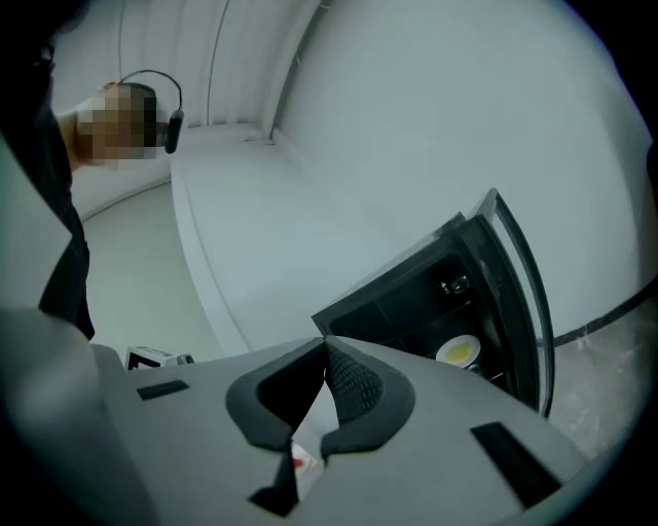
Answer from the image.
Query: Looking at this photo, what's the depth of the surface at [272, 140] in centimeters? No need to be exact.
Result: About 137 cm from the camera.
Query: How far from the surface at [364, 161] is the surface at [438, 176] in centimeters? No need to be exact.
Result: Around 45 cm, point to point.
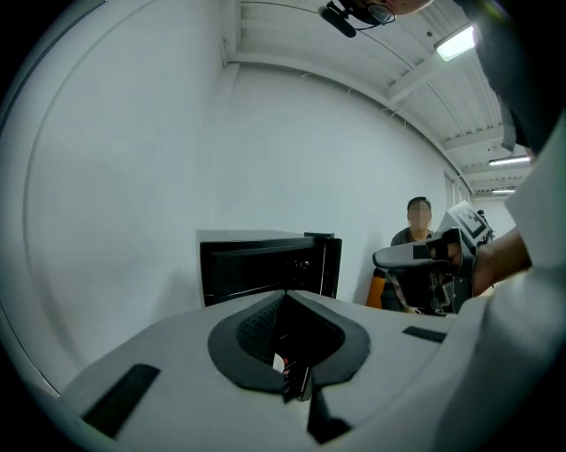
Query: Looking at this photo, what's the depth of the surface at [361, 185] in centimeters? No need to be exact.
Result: About 118 cm from the camera.
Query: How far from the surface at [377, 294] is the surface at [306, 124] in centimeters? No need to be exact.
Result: Around 184 cm, point to point.
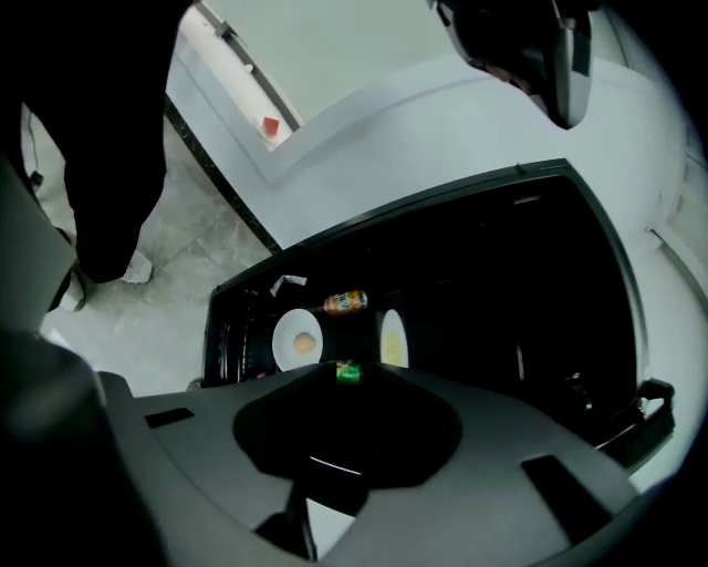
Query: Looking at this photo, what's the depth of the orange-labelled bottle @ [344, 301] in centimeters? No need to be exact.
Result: About 45 cm from the camera.
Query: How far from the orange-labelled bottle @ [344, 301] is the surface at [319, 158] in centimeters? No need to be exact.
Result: Around 52 cm, point to point.
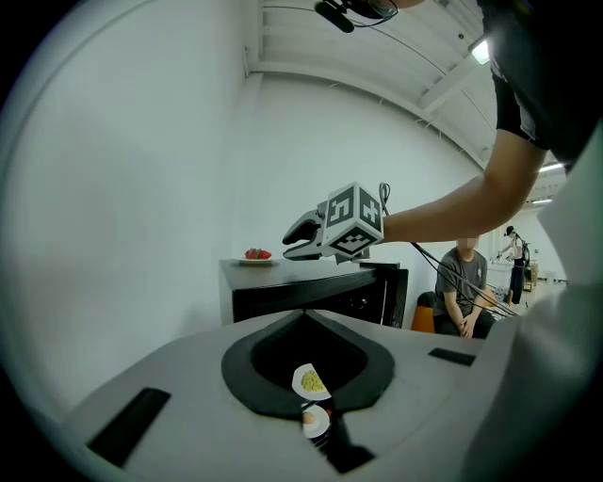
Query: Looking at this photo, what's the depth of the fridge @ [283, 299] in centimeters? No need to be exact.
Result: About 18 cm from the camera.
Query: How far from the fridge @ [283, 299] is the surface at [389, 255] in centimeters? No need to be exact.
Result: Around 115 cm, point to point.
